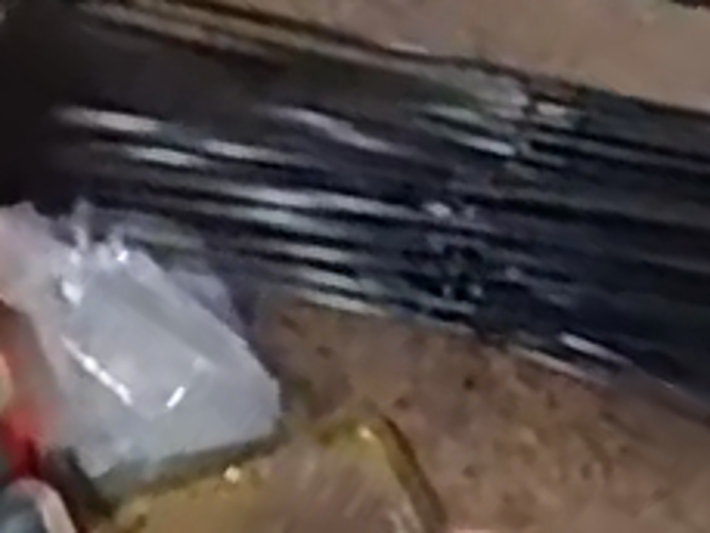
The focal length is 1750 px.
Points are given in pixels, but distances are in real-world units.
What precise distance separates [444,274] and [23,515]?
16.0 centimetres

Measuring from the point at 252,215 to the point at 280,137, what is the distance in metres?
0.037

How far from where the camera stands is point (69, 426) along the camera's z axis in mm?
562

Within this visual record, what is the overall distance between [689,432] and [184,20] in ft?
0.889

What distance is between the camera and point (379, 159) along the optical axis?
0.627 m

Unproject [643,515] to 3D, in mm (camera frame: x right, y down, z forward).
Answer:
(95, 82, 572)

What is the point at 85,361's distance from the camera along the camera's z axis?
1.817 ft

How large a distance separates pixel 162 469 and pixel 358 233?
106 mm

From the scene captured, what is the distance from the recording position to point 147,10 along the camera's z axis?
28.11 inches

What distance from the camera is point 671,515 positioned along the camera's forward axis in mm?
569

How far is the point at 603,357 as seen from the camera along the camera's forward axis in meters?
0.593

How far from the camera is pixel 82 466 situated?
56.5cm

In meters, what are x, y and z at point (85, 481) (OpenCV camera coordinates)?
(-0.085, 0.068, 0.567)

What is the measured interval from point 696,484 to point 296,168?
17.9cm

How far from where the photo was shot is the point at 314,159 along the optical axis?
62.9cm

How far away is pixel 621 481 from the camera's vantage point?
0.581 meters

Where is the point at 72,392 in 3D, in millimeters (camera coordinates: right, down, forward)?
(-88, 39, 562)
